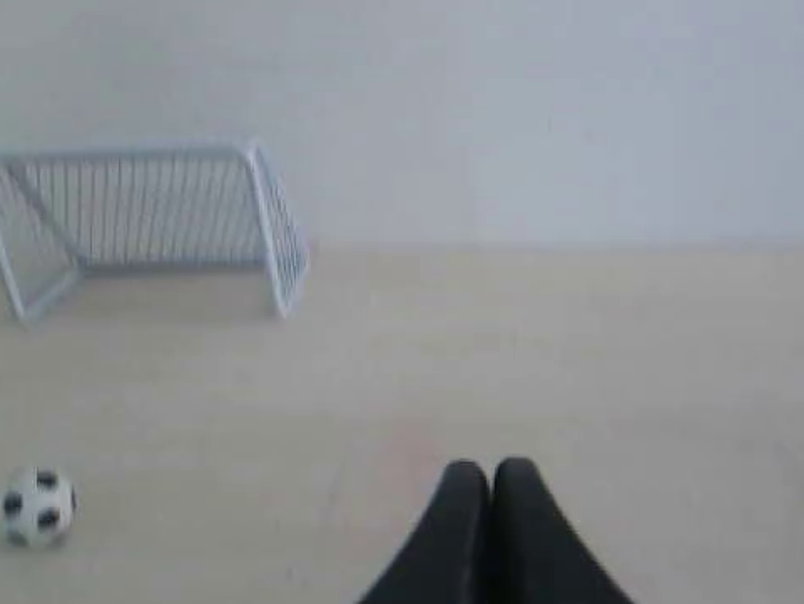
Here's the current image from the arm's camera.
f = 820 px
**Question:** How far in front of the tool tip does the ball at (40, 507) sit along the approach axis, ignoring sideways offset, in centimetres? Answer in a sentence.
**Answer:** The along-axis distance from the fingertips to the ball at (40, 507) works out to 24.8 centimetres.

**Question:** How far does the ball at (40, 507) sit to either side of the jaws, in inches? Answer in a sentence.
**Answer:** Lining my fingers up with the ball at (40, 507) takes a sideways move of 8.7 inches left.

